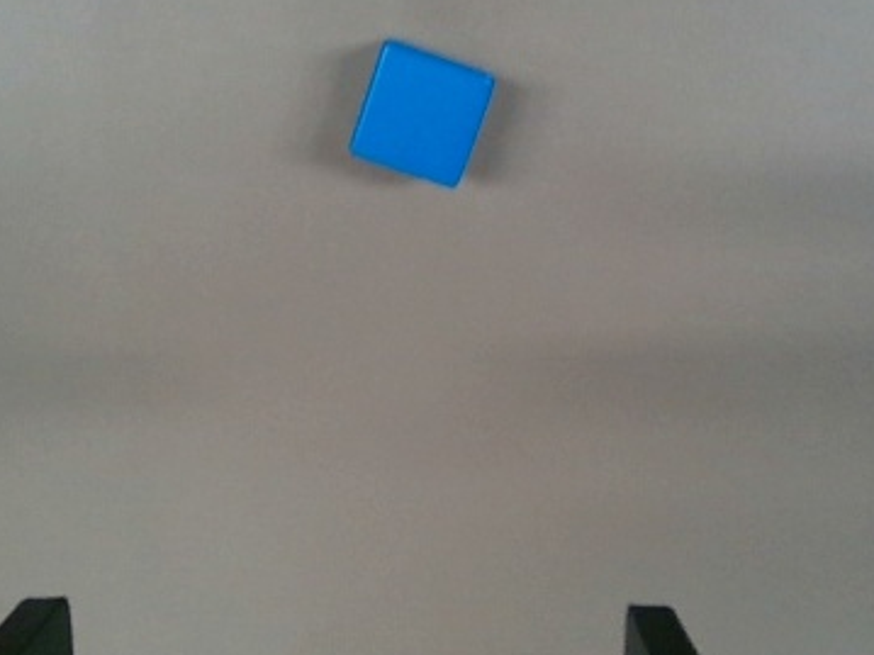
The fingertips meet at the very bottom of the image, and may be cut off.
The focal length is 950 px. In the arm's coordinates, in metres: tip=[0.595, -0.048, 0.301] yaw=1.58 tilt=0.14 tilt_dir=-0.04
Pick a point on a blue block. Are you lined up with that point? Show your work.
Blue block: pixel (422, 110)
Where the gripper would land: (395, 250)
Gap right in the picture ≈ 0.014 m
Gap up in the picture ≈ 0.071 m
Picture right, in the arm's axes = (cos(yaw), sin(yaw)) = (cos(1.58), sin(1.58)) = (-0.009, 1.000)
Picture up, in the arm's axes = (-sin(yaw), cos(yaw)) = (-1.000, -0.009)
Move = gap right × picture right + gap up × picture up = 0.014 × (-0.009, 1.000) + 0.071 × (-1.000, -0.009) = (-0.071, 0.013) m
Target = tip + move = (0.595, -0.048) + (-0.071, 0.013) = (0.524, -0.035) m
Distance to move = √((-0.071)² + 0.013²) = 0.072 m
Lined up (within 0.02 m)? 0.072 ≥ 0.02, so no
